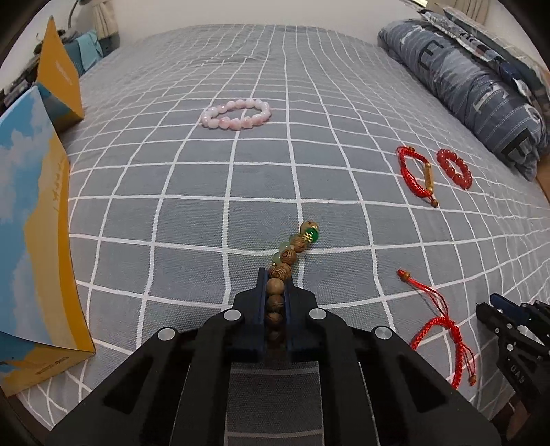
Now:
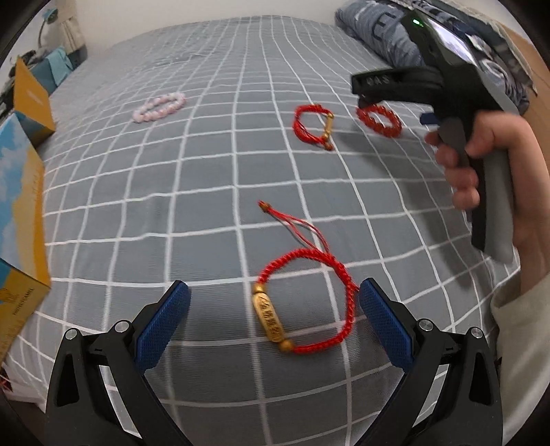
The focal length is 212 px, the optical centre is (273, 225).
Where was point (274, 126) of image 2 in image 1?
[385, 170]
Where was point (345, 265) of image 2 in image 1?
[459, 328]
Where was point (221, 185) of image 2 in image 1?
[359, 244]
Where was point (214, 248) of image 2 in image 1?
[367, 325]
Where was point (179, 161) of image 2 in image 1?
[299, 202]
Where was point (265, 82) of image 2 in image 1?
[348, 107]
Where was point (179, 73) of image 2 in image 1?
[240, 76]
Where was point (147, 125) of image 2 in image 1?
[225, 134]
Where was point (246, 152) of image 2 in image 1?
[372, 202]
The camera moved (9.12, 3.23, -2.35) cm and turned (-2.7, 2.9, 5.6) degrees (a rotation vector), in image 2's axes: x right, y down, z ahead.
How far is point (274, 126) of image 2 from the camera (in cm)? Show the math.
In image 1: (385, 170)
Lens distortion: too large to triangulate
Depth by eye: about 20.4 cm
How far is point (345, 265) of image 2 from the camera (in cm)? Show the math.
In image 1: (459, 328)
Lens distortion: too large to triangulate
Depth by eye: about 13.4 cm
